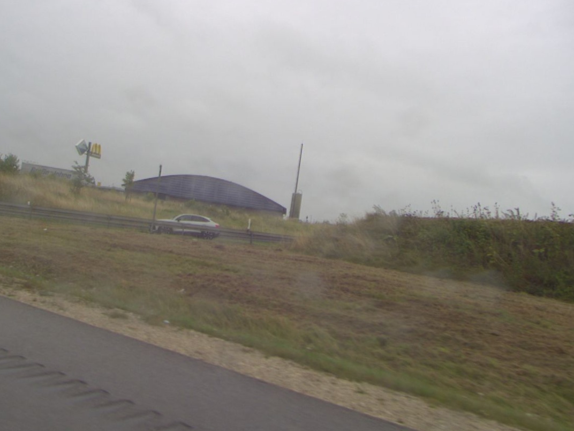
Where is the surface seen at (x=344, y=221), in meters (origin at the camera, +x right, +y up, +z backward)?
(3.09, -0.30, -29.31)

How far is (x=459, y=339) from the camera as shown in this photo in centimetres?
885

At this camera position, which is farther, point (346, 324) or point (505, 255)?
point (505, 255)

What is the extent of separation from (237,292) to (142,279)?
7.83 ft

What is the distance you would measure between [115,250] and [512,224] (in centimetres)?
1752

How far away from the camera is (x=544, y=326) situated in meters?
11.3

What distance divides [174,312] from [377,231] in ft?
59.9

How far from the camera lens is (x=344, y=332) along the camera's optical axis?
8.97 meters

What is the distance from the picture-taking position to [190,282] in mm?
11573

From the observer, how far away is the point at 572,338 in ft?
32.7

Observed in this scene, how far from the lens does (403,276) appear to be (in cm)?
2000

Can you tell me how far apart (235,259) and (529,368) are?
1147 centimetres

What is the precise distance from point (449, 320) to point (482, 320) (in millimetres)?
865

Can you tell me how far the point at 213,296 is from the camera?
10773 mm

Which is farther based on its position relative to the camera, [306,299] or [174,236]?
[174,236]

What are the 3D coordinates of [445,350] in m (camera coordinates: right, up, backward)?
(2.42, -2.01, -8.34)

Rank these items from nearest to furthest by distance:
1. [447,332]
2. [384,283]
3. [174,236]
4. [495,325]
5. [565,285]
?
[447,332], [495,325], [384,283], [565,285], [174,236]

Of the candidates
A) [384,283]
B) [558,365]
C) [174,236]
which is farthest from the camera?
[174,236]

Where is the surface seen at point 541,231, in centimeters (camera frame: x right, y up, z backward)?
(1046, -65, -2272)

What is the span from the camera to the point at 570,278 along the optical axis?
21.2 meters

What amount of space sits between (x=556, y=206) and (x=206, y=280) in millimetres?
17593

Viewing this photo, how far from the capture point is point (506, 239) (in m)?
23.8

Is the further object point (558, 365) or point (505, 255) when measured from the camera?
point (505, 255)
